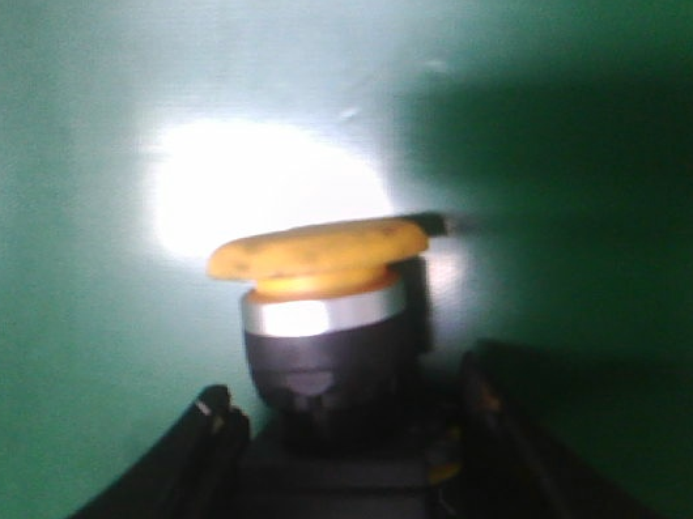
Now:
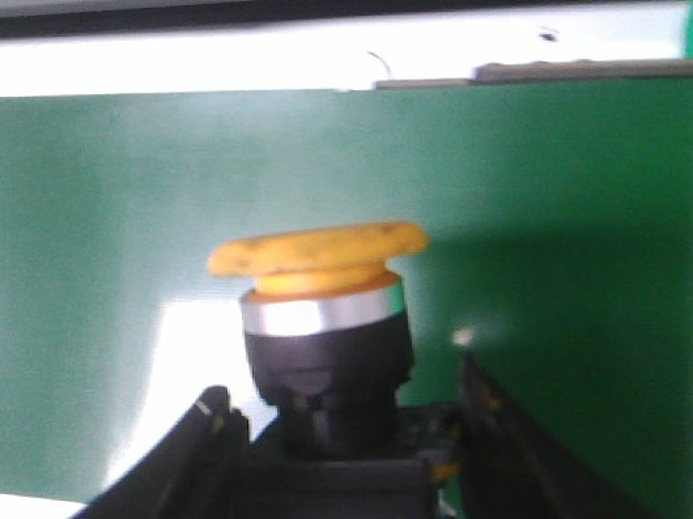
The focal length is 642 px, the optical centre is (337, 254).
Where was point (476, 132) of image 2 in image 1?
[555, 39]
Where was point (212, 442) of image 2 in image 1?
on the gripper
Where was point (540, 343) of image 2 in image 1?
[654, 404]
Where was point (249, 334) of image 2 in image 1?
moved
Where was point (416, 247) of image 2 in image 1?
moved
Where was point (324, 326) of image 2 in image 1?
moved
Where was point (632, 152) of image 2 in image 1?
out of view
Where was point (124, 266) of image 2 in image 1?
out of view
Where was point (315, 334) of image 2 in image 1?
moved
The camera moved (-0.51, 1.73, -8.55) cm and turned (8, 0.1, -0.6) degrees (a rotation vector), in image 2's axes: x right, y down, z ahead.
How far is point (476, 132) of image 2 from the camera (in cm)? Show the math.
Same point in image 1: (555, 39)
Lens distortion: small
With the camera's turn undone = (555, 39) rotated by (-8, -0.1, 0.6) degrees = (548, 137)
Shift in x = 548 - 476 = 72 px
Pixels from centre = 548 - 337 = 211 px
Depth = (focal length * move right - pixels from centre * move ahead) / shift = (642 * (-0.51) - 211 * (-8.55)) / 72 = (-327.42 - (-1804.05)) / 72 = 1476.63 / 72 = 20.5 cm
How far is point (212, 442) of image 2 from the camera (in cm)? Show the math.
Same point in image 1: it moves with the camera, so can't triangulate
Depth by eye: about 9.0 cm
